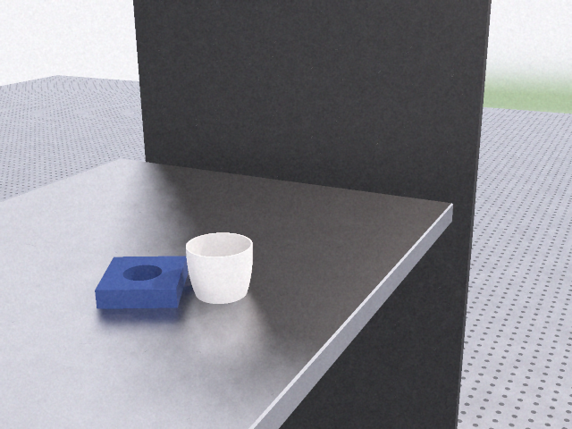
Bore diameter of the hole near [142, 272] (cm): 4.1
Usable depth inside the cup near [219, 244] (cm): 5.2
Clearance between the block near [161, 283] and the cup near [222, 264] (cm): 0.9
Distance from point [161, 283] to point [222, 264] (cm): 7.0
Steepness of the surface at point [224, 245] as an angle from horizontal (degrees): 88
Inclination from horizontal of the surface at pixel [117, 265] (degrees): 0
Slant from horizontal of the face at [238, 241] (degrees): 89
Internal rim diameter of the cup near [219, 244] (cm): 6.5
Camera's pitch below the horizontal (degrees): 19
